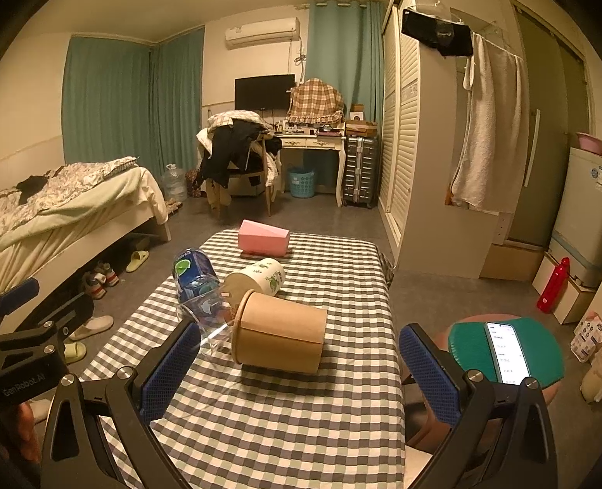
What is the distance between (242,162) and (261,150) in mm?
316

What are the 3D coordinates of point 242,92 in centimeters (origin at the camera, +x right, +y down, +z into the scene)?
(-67.2, -176.5, 231.6)

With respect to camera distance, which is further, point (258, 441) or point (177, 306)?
point (177, 306)

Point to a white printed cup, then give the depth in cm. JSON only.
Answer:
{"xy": [256, 277], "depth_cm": 30.3}

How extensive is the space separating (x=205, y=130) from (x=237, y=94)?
43.70 inches

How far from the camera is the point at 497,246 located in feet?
3.630

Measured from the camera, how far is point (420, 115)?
0.912 metres

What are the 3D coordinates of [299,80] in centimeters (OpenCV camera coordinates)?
(-1.5, -181.8, 219.9)

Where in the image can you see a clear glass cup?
[202, 315]

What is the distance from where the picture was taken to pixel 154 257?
55.29 inches

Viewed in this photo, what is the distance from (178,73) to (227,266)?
3512mm

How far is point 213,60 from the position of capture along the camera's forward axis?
7.314 feet

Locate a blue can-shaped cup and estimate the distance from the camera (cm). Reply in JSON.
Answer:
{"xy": [194, 275], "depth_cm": 30.0}

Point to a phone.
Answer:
(507, 352)

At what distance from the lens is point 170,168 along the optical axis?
2352 mm

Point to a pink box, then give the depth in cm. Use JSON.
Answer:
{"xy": [264, 238], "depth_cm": 45.5}

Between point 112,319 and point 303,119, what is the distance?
90.88 inches

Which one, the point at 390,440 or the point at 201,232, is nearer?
the point at 390,440

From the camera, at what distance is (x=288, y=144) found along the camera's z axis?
213.6 centimetres

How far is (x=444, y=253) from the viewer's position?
1.193 meters

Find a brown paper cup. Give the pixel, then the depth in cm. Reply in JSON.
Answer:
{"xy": [280, 337], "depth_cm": 20.8}

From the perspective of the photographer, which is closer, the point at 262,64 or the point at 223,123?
the point at 223,123

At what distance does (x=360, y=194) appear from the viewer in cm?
223.4
